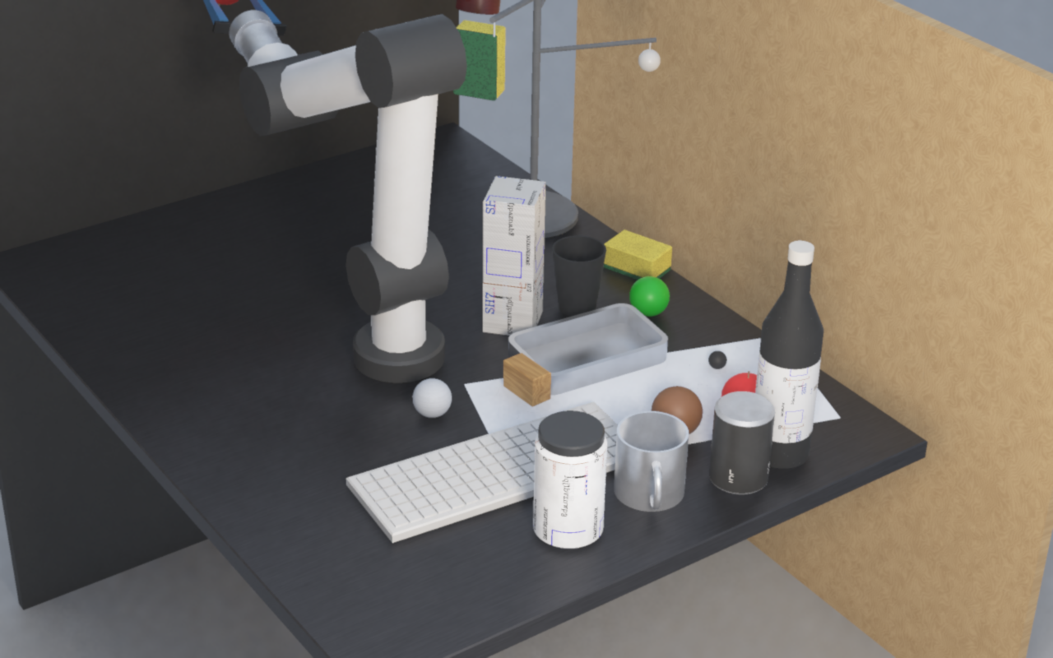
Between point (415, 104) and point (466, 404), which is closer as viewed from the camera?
point (415, 104)

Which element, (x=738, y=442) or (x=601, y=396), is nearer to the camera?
(x=738, y=442)

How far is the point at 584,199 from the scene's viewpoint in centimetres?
346.7

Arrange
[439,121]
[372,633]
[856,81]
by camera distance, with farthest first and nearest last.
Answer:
[439,121]
[856,81]
[372,633]

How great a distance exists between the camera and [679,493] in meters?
2.33

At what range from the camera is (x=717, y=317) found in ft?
8.88

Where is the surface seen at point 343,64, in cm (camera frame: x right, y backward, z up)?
(-23.0, -238.3, 33.2)

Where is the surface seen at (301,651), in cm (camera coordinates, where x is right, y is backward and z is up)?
(-36.6, -309.0, -52.6)

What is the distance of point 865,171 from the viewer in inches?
110.71

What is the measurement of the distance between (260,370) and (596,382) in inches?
17.95

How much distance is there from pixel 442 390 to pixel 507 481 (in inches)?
7.23

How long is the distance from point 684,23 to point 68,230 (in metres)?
1.03

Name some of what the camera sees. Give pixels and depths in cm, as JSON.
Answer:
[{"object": "cup", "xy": [577, 273], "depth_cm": 265.4}, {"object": "block", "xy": [526, 379], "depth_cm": 249.5}]

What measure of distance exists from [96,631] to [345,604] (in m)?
1.10

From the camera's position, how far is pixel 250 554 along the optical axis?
224.0 centimetres

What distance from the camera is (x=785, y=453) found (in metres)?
2.39

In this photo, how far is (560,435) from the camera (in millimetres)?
2198

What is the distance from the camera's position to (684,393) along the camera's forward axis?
2.42m
